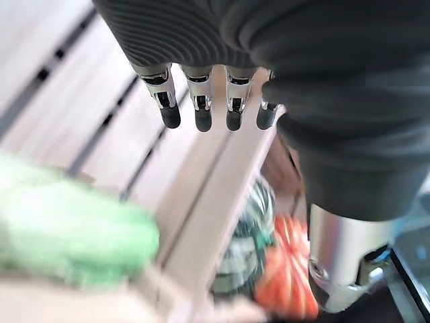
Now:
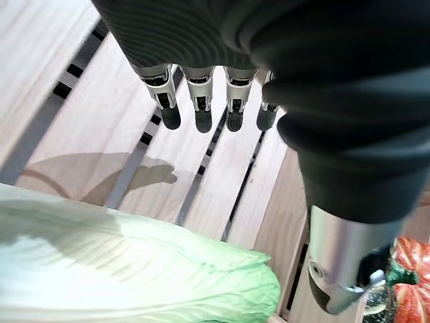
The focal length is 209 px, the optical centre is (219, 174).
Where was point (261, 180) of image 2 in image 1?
[170, 150]
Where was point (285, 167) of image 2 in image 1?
[196, 142]
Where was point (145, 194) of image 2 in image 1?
[30, 140]
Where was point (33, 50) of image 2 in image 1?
out of view
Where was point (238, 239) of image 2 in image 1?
[139, 200]
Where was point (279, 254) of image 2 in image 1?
[174, 215]
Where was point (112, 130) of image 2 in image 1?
out of view
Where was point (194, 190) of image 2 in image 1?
[91, 146]
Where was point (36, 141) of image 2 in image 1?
out of view
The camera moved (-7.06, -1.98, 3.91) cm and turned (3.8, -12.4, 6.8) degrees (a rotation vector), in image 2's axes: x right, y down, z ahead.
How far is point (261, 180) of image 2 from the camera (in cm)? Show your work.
Match in image 1: (170, 150)
Lens distortion: small
With the camera's turn undone = (170, 150) rotated by (-3.8, 12.4, -6.8) degrees = (215, 168)
Disparity in x = 215 - 261 = -46 px
Pixels from centre = 215 - 219 = -4 px
Depth = (focal length * move right - pixels from centre * move ahead) / disparity = (209 * (-7.06) - (-4) * 3.91) / (-46) = (-1475.54 - (-15.64)) / (-46) = -1459.9 / (-46) = 31.7 cm
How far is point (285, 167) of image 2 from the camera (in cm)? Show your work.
Match in image 1: (196, 142)
Lens distortion: small
With the camera's turn undone = (196, 142) rotated by (-3.8, 12.4, -6.8) degrees = (239, 156)
Disparity in x = 239 - 285 = -46 px
Pixels from centre = 239 - 219 = 20 px
Depth = (focal length * move right - pixels from centre * move ahead) / disparity = (209 * (-7.06) - 20 * 3.91) / (-46) = (-1475.54 - 78.2) / (-46) = -1553.74 / (-46) = 33.8 cm
